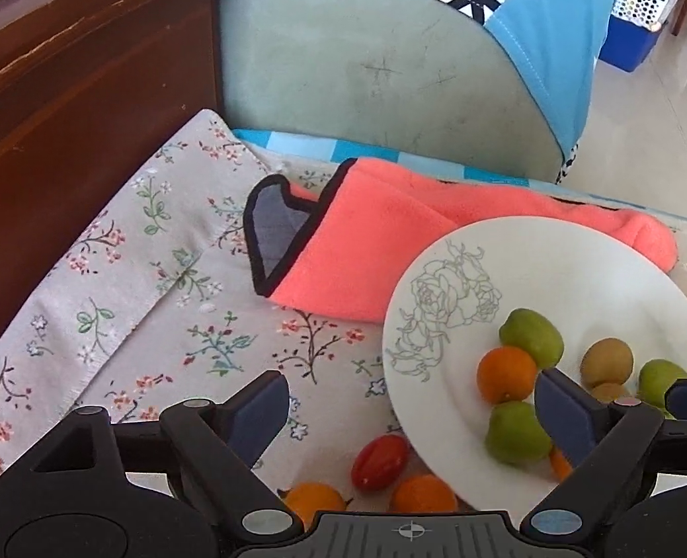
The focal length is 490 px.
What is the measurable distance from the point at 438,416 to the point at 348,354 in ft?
0.208

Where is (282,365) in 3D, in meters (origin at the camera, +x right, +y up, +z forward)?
(-0.033, -0.046, 0.258)

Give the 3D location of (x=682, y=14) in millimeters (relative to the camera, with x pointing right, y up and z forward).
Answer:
(1798, 1453, 1926)

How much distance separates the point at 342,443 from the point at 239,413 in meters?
0.129

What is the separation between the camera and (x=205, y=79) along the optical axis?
0.381 metres

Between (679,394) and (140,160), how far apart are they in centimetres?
35.1

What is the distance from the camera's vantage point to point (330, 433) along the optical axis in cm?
23.3

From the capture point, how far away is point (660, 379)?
21.7cm

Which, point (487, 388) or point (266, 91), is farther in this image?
point (266, 91)

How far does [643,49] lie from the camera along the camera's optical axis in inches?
54.02

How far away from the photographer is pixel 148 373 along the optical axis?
25.2 centimetres

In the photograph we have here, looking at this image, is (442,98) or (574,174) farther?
(574,174)

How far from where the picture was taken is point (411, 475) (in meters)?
0.217

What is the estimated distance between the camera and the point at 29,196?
228 mm

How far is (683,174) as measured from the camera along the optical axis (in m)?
1.007

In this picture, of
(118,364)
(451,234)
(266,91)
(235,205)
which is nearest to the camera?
(118,364)

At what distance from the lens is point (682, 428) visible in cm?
8.1

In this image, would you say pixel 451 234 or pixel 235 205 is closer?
pixel 451 234

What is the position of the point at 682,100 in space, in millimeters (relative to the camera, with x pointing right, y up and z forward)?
(1165, 626, 1339)

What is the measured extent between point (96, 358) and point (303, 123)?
0.904 ft

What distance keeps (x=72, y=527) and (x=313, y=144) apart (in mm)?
383

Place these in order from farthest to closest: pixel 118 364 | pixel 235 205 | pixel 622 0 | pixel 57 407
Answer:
pixel 622 0 → pixel 235 205 → pixel 118 364 → pixel 57 407

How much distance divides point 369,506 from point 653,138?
1330 millimetres
